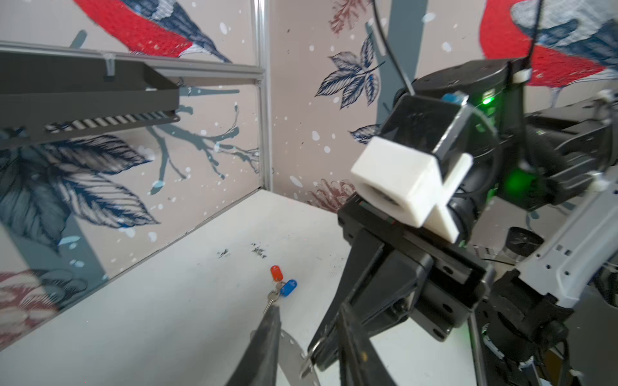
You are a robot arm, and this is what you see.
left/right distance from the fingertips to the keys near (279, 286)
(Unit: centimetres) Left 5.9 centimetres
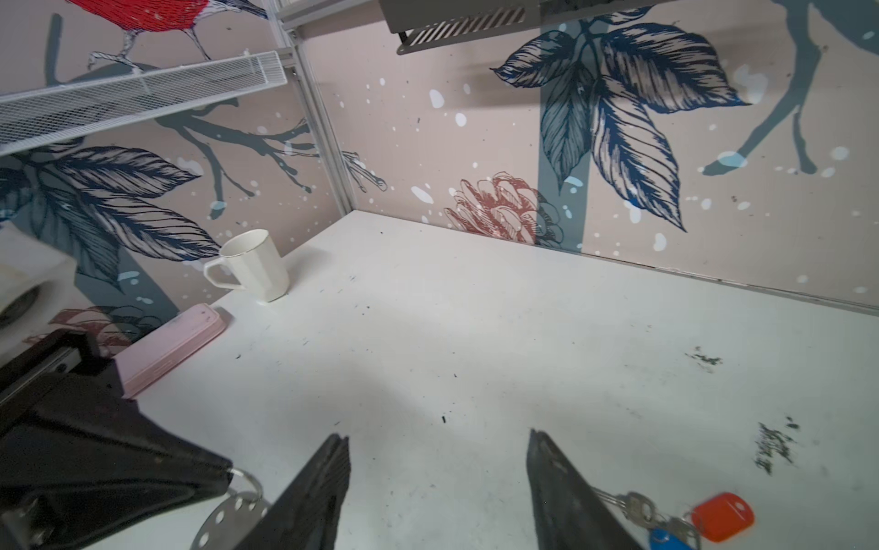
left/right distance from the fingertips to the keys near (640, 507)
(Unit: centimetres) Right 17.5 centimetres
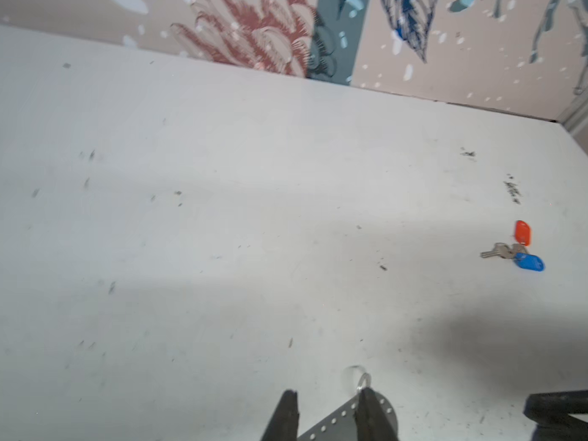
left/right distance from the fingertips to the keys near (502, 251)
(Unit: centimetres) Right 24.4 centimetres
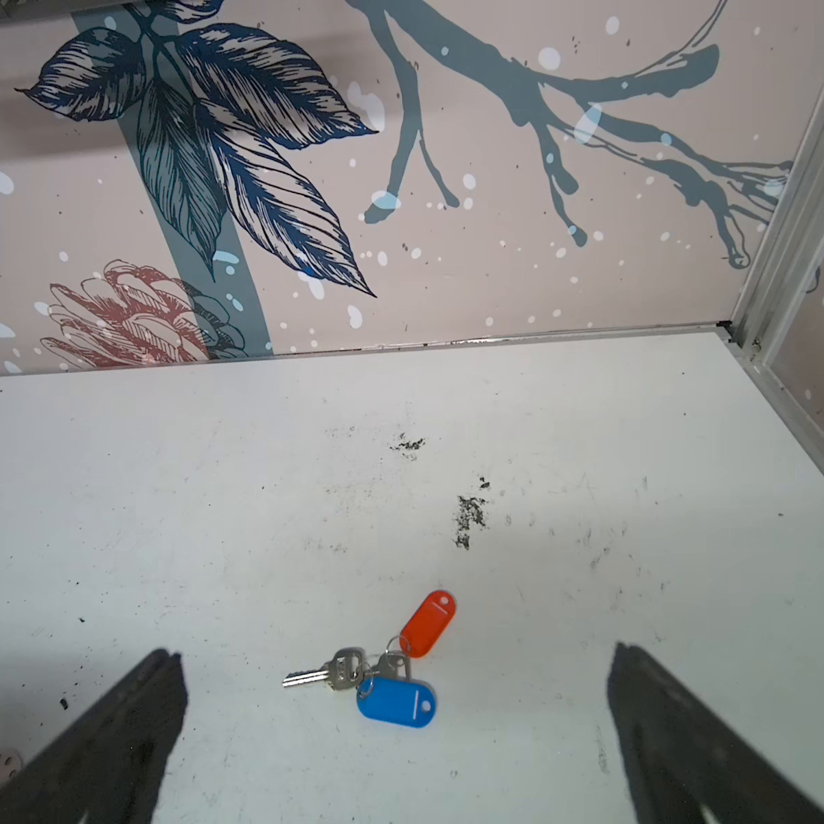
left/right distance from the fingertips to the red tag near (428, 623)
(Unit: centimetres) Right 2.4 centimetres
